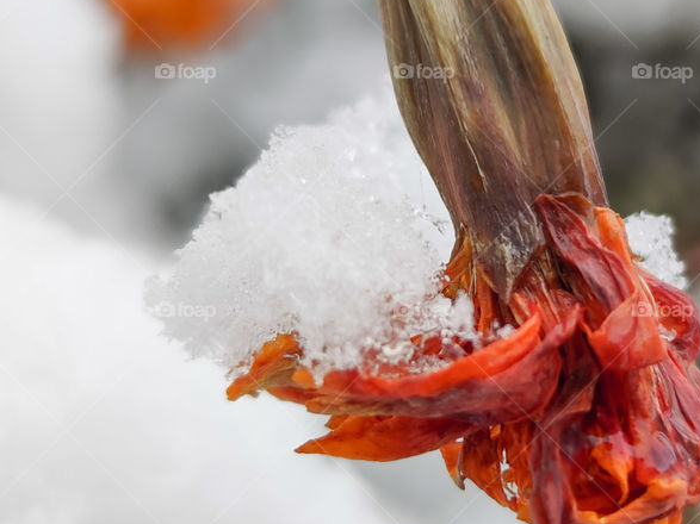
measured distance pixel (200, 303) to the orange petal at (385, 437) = 0.015 m
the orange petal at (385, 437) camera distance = 0.090 m
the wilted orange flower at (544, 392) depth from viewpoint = 0.087 m
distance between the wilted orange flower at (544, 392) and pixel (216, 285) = 0.023 m
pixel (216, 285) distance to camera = 0.094 m
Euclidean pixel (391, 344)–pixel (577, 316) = 0.012 m
